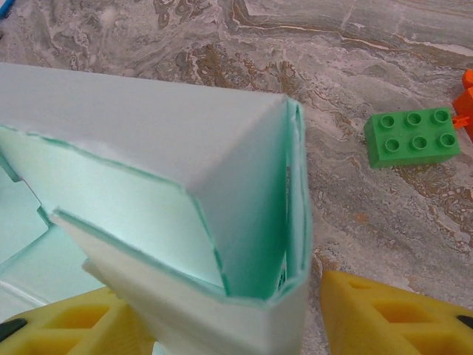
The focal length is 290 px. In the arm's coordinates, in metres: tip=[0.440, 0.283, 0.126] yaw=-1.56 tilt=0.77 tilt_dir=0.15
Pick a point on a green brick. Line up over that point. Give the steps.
Green brick: pixel (403, 137)
Spot straight below the gripper: (262, 279)
Offset right in the image: about 0.095 m
Offset up in the image: about 0.083 m
Image right, in the arm's axes = (cos(yaw), sin(yaw)) = (cos(-1.56), sin(-1.56)) = (0.011, -1.000)
Image up, in the arm's axes = (-sin(yaw), cos(yaw)) = (1.000, 0.011)
Move = offset right * image right + offset up * image up = 0.095 * (0.011, -1.000) + 0.083 * (1.000, 0.011) = (0.084, -0.094) m
New position = tip + move = (0.440, 0.283) + (0.084, -0.094) = (0.524, 0.189) m
Distance to move = sqrt(0.084^2 + (-0.094)^2) = 0.126 m
Already lined up (within 0.02 m)? 0.126 >= 0.02, so no
